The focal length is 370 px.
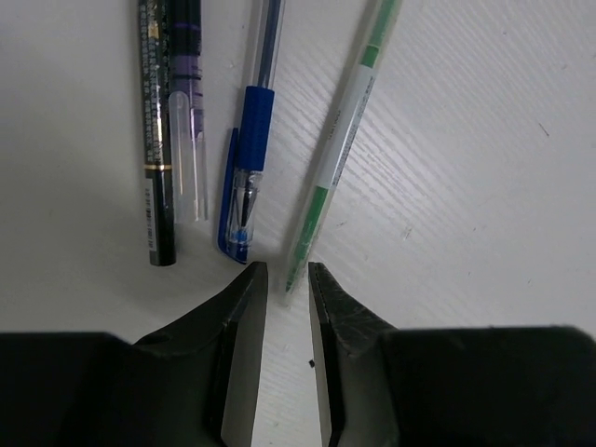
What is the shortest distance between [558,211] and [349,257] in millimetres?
123

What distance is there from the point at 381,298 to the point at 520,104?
113 mm

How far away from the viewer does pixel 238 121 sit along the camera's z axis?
0.443 ft

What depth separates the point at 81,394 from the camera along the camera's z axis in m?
0.03

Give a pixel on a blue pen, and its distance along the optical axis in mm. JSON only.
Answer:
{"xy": [250, 140], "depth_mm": 132}

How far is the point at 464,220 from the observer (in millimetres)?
177

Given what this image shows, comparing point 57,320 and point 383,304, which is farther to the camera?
point 383,304

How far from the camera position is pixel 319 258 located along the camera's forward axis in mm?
159

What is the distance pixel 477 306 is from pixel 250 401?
13.8 centimetres

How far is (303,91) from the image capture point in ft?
0.46

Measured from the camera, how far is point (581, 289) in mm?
216

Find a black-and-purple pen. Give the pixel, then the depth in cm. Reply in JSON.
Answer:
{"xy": [166, 140], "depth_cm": 12.4}

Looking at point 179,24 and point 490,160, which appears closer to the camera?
point 179,24

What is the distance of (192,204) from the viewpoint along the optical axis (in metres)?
0.13

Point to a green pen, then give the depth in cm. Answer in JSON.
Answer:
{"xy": [340, 140], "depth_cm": 14.9}

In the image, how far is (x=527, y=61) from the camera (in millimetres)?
167

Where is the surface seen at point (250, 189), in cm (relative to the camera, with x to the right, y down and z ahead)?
(-1.9, -1.5, 13.8)

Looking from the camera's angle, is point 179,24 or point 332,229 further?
point 332,229

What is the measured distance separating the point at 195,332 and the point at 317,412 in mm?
127

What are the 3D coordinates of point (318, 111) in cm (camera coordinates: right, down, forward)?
(0.7, -4.6, 14.3)
